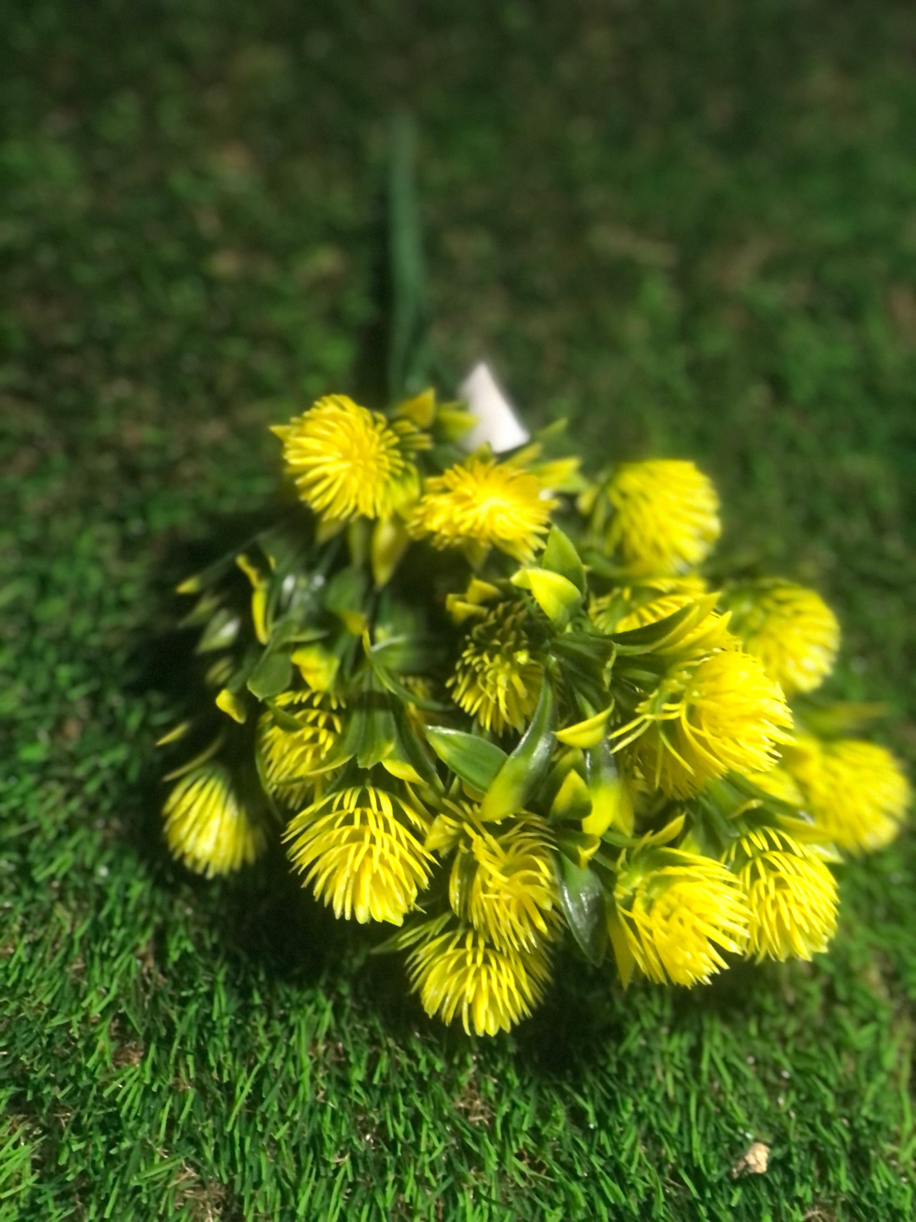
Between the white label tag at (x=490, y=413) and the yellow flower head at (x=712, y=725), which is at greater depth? white label tag
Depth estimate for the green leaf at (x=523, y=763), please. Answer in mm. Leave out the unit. 379
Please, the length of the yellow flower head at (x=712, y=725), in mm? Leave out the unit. 35
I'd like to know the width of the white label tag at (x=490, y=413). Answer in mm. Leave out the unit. 17
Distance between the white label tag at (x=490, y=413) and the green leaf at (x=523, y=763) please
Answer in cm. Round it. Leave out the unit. 14
